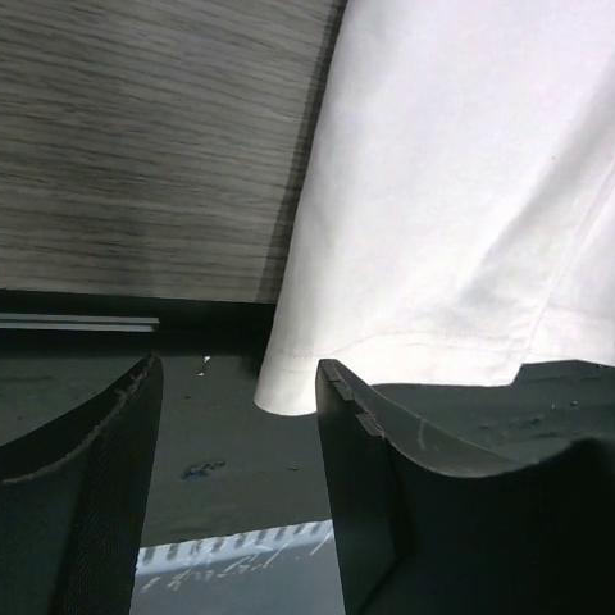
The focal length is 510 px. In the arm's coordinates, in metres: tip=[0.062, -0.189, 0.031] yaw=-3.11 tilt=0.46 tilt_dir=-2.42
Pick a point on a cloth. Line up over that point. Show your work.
Cloth: at (478, 231)
Spot straight below the gripper: (217, 329)
Error right in the picture ≈ 0.096 m
Error up in the picture ≈ 0.023 m
Picture right, in the arm's axes = (cos(yaw), sin(yaw)) = (cos(-3.11), sin(-3.11)) = (-1.000, -0.032)
Picture up, in the arm's axes = (-sin(yaw), cos(yaw)) = (0.032, -1.000)
Move = error right * picture right + error up * picture up = 0.096 * (-1.000, -0.032) + 0.023 * (0.032, -1.000) = (-0.095, -0.026) m
Target = tip + move = (0.062, -0.189) + (-0.095, -0.026) = (-0.033, -0.215) m
Distance to move = sqrt((-0.095)^2 + (-0.026)^2) = 0.098 m
Lined up before moving (within 0.02 m)? 0.098 >= 0.02, so no
